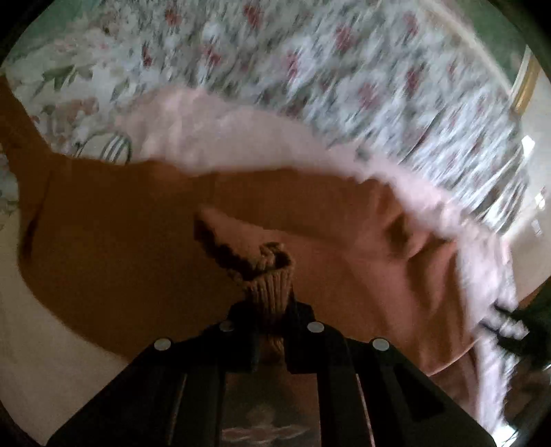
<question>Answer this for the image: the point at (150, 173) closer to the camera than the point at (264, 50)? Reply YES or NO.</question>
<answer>YES</answer>
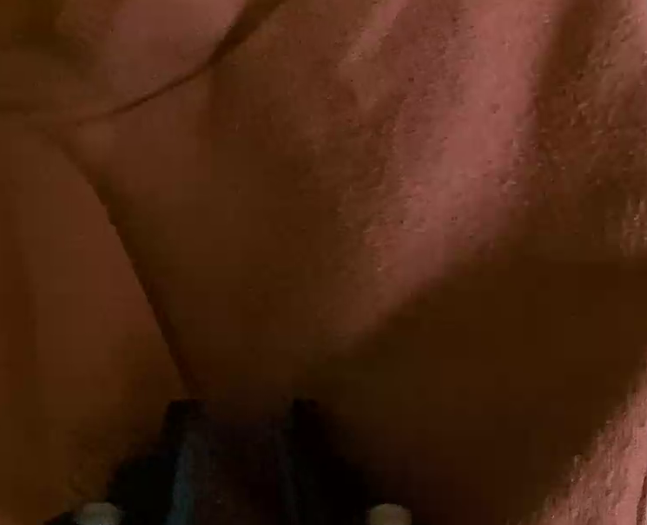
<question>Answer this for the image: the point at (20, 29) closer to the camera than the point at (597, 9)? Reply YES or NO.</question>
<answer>NO</answer>
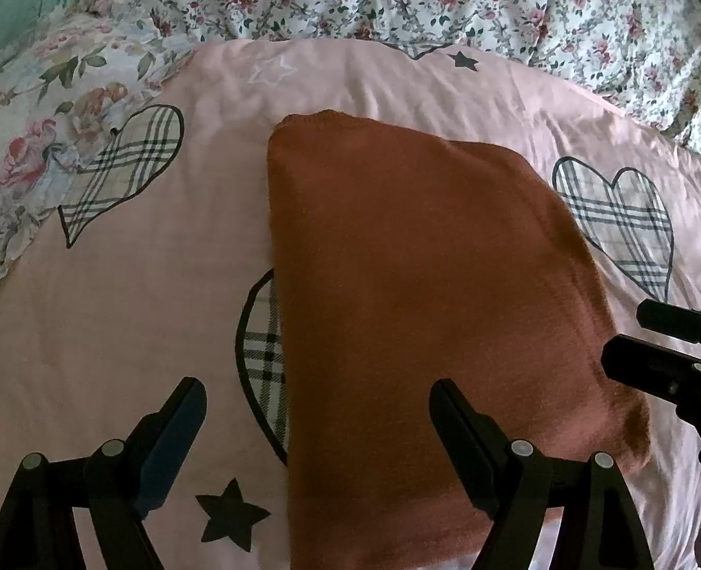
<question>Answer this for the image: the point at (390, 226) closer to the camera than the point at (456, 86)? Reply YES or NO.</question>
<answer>YES</answer>
